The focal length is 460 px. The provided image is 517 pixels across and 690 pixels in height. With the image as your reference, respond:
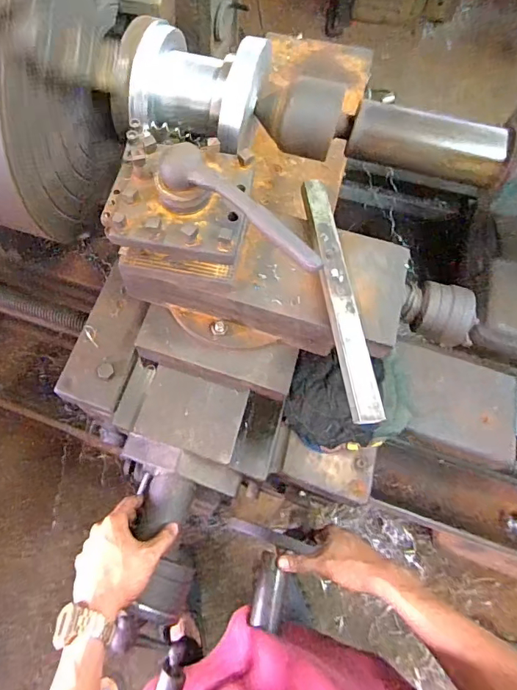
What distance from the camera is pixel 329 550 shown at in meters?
0.66

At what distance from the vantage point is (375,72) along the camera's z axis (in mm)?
2048

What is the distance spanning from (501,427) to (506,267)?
0.22 meters

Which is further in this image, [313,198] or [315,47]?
[315,47]

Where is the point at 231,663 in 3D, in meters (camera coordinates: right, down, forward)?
(-0.047, 0.373, 0.640)

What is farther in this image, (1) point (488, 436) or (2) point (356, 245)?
(1) point (488, 436)

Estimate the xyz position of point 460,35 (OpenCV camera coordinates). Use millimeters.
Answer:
(879, -1409, 2010)

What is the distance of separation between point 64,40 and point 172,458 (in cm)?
49.8

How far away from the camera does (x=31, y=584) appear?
126.0cm

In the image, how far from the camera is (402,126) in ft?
1.81

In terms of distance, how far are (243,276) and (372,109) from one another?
0.846ft

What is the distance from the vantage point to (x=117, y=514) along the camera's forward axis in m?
0.56

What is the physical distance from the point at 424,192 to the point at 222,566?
3.598ft

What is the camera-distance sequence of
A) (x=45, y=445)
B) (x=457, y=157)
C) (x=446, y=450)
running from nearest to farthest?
(x=457, y=157) → (x=446, y=450) → (x=45, y=445)

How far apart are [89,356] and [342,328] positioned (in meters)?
0.36

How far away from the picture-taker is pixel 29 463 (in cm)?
129.7

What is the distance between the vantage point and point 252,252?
1.819 feet

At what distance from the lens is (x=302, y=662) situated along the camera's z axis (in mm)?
528

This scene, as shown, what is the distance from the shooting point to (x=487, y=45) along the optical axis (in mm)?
2027

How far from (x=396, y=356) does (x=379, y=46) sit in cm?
193.8

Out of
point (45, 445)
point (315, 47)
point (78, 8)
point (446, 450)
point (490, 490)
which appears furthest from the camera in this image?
point (45, 445)

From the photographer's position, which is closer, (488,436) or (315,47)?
(488,436)

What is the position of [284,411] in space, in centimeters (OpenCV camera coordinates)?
(2.4, 7.6, 64.8)
